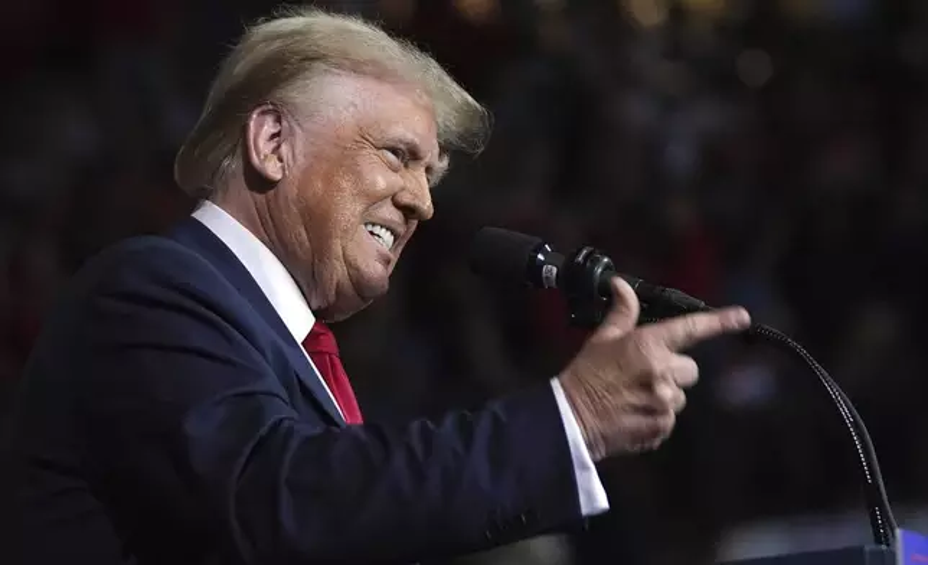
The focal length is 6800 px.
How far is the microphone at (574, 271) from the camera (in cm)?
518.4
